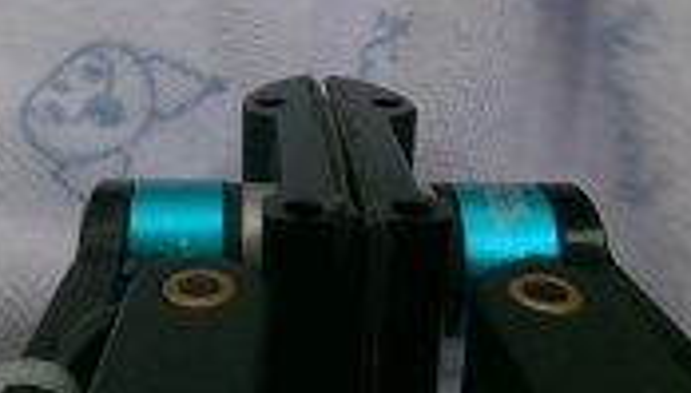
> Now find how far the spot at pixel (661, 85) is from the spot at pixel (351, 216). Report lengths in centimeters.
My estimate is 5.9 cm.
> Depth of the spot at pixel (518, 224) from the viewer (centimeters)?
It's roughly 8.6 cm from the lens.
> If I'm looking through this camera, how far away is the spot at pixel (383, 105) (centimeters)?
Looks like 10.4 cm.
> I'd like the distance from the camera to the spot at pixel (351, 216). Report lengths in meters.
I'd estimate 0.083 m.
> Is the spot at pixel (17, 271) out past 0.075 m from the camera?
Yep
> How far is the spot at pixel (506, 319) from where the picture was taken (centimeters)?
Maybe 7.3 cm.
